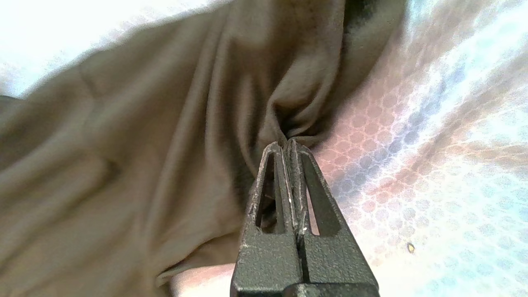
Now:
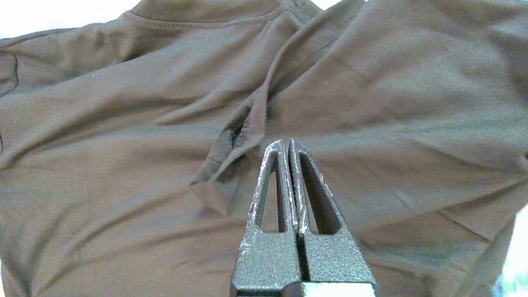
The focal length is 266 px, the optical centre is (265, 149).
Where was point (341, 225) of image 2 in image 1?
on the gripper
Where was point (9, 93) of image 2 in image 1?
out of view
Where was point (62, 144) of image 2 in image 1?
out of view
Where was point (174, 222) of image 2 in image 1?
out of view
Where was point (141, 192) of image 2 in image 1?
out of view
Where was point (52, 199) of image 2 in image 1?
out of view
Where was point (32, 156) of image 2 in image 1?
out of view
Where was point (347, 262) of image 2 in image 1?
on the gripper
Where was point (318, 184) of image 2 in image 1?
on the gripper
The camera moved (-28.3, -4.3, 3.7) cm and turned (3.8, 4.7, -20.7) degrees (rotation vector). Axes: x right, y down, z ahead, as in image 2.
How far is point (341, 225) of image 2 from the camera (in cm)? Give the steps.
Match in image 1: it moves with the camera, so can't triangulate
Estimated depth ≈ 8.4 cm
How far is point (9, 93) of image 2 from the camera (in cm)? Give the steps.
Match in image 1: out of view, so can't triangulate
Estimated depth ≈ 28.7 cm
